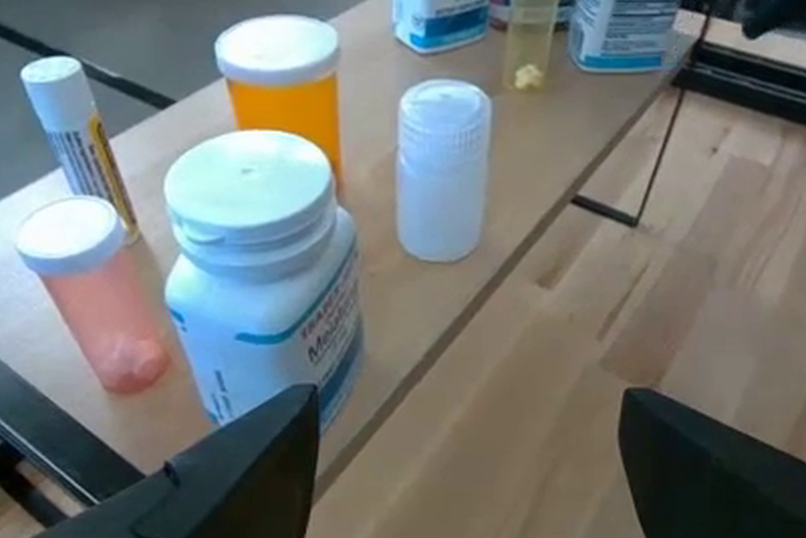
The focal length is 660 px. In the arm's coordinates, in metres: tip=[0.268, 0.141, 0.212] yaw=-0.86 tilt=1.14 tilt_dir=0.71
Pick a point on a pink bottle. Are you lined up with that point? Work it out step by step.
Pink bottle: pixel (71, 232)
Spot straight below the gripper: below the image
Gap right in the image ~ -0.102 m
Gap up in the image ~ 0.071 m
Image right, in the arm's axes = (cos(yaw), sin(yaw)) = (cos(-0.86), sin(-0.86)) = (0.652, -0.758)
Image up, in the arm's axes = (-sin(yaw), cos(yaw)) = (0.758, 0.652)
Move = gap right * image right + gap up * image up = -0.102 * (0.652, -0.758) + 0.071 * (0.758, 0.652) = (-0.013, 0.124) m
New position = tip + move = (0.268, 0.141) + (-0.013, 0.124) = (0.255, 0.265) m
Distance to move = sqrt((-0.013)**2 + 0.124**2) = 0.125 m
Lined up (within 0.02 m)? 0.125 >= 0.02, so no
